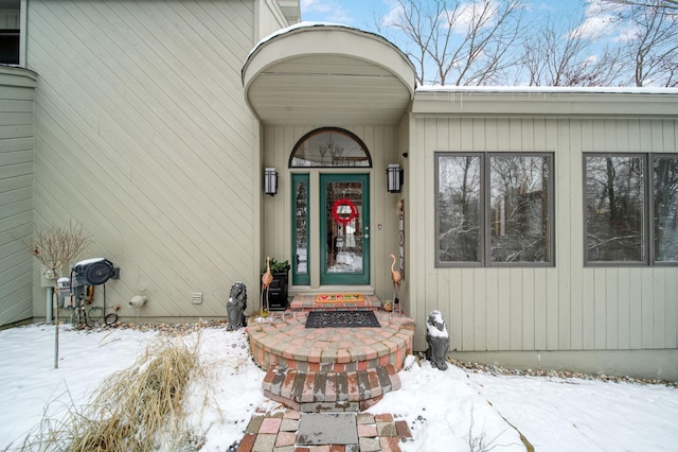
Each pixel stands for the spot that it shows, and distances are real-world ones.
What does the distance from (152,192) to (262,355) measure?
290 centimetres

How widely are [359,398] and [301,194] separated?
9.40 feet

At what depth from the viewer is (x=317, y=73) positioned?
8.77ft

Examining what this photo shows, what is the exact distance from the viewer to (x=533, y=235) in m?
3.29

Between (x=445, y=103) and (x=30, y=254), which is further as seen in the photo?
(x=30, y=254)

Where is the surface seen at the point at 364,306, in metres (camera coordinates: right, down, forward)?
(0.35, 1.07, 3.44)

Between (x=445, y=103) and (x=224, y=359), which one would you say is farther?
(x=445, y=103)

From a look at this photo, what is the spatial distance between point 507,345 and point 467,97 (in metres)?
3.11

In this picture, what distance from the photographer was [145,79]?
3.79 m

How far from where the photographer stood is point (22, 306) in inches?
143

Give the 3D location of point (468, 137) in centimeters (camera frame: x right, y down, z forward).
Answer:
(164, -112, 324)

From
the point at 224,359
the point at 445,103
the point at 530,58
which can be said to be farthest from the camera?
the point at 530,58

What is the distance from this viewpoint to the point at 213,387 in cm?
220

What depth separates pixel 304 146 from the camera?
4023 millimetres

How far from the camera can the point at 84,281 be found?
3412 mm

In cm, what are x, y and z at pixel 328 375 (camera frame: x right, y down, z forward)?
(-9, 132, 227)

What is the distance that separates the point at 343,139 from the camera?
4.03m

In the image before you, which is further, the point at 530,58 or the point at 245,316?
the point at 530,58

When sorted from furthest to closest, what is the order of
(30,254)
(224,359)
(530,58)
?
(530,58) > (30,254) > (224,359)

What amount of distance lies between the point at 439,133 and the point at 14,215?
19.3ft

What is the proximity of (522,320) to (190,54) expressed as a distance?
232 inches

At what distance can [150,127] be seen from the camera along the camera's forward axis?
12.3ft

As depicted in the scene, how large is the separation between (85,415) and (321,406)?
170 cm
